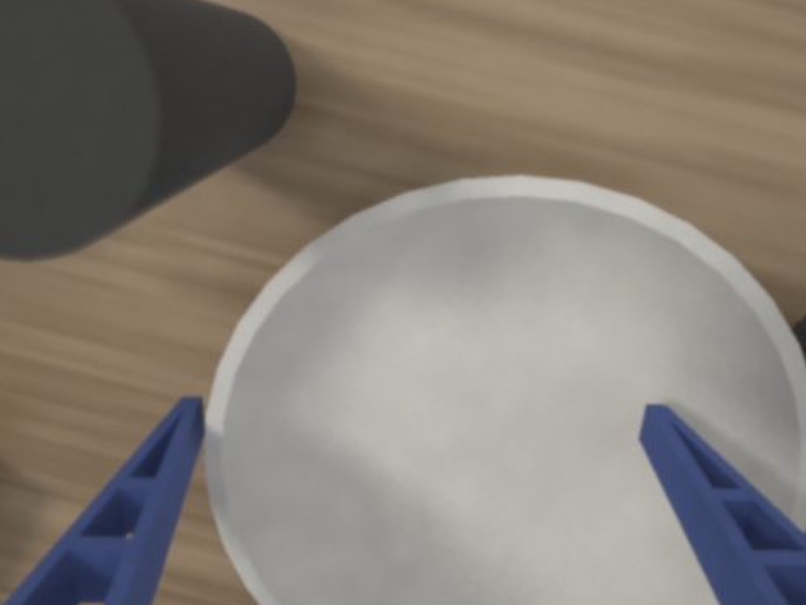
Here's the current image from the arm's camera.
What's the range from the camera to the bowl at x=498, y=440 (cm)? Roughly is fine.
13 cm
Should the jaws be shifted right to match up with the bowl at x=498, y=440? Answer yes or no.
Yes
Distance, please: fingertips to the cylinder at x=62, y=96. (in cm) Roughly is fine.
9 cm
